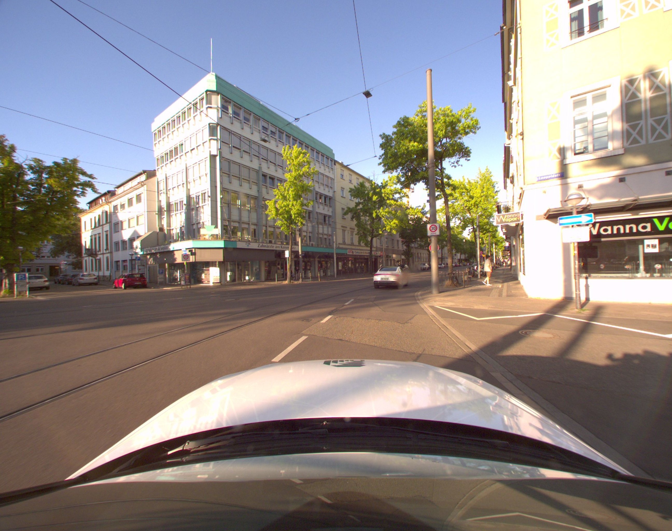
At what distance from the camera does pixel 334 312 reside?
8.35 m

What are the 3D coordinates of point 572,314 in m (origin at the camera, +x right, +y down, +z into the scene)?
(6.71, 1.45, 7.29)

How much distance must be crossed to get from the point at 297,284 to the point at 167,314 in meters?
16.1

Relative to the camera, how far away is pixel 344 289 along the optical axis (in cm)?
1599

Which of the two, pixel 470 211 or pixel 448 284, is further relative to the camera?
pixel 470 211

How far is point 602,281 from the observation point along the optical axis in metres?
9.10

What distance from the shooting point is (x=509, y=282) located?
1726 centimetres

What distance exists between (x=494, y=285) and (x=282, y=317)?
44.3 feet

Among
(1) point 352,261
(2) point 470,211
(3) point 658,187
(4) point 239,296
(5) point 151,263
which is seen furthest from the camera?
(1) point 352,261

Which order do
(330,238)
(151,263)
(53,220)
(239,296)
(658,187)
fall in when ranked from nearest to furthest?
(658,187)
(239,296)
(53,220)
(151,263)
(330,238)

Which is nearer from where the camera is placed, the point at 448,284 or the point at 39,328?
the point at 39,328

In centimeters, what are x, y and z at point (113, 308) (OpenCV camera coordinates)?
(-988, 189, 1092)

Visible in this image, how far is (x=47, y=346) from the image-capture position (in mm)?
5114

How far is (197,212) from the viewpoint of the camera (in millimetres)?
25861

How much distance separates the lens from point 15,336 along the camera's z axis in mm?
5900

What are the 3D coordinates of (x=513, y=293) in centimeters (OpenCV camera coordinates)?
(791, 133, 1150)

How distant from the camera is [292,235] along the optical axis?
31555mm

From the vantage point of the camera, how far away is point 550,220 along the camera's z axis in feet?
32.5

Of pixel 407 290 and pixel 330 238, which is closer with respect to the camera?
pixel 407 290

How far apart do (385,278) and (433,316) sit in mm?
7751

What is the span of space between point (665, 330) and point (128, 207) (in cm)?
4888

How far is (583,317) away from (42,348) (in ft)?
41.8

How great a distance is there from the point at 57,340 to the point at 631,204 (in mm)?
16270
